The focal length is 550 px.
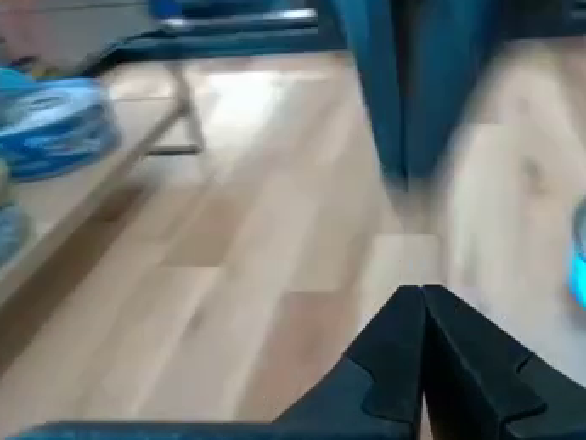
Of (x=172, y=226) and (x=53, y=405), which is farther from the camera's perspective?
(x=172, y=226)

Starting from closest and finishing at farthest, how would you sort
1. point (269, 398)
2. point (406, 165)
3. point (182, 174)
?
point (406, 165), point (269, 398), point (182, 174)

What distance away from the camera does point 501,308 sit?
256mm

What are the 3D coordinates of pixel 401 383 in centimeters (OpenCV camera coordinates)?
(1.3, 2.0, 6.5)

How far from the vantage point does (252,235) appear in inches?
13.76

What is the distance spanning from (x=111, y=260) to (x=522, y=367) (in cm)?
32.0

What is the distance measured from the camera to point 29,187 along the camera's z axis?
354 mm

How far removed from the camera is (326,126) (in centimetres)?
45.9

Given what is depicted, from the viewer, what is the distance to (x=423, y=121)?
0.117 metres

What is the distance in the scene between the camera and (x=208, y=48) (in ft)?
2.198

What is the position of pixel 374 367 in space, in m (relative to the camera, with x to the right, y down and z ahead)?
(0.011, 0.019, 0.070)

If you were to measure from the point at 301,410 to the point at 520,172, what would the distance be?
330 mm

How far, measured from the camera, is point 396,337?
0.079 m

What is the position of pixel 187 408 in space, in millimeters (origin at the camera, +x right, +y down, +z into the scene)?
(-44, 81, 247)

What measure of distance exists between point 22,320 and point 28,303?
0.015 metres

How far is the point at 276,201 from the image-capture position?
378mm

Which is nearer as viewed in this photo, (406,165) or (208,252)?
(406,165)

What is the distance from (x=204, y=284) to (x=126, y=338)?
0.049m

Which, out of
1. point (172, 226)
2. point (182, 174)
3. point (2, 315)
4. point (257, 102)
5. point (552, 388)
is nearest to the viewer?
point (552, 388)

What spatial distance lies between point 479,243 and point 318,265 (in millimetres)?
91

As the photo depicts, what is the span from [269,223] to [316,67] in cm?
28.7

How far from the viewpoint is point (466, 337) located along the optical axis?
0.078 meters

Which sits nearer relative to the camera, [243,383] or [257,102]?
[243,383]
